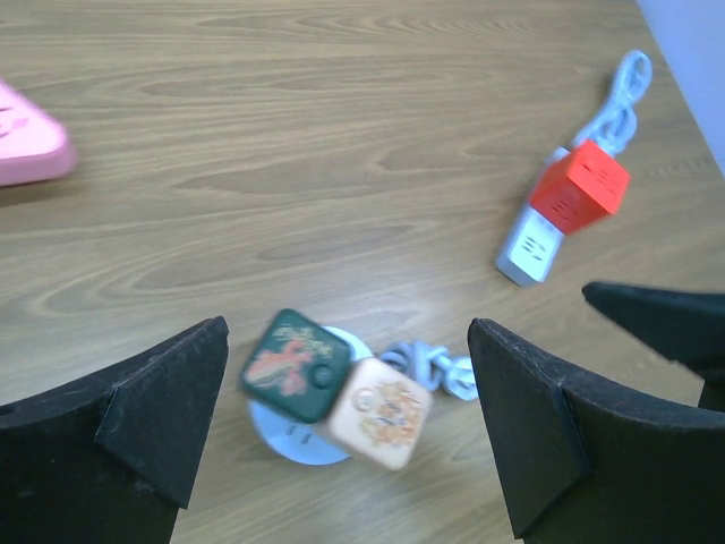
Prompt: Could you work out the 3D offset from the gripper's fingertips to the beige cube plug? Three numbers please, in mm, along the camera axes: x right, y down, z forward.
Response: (13, 70, 124)

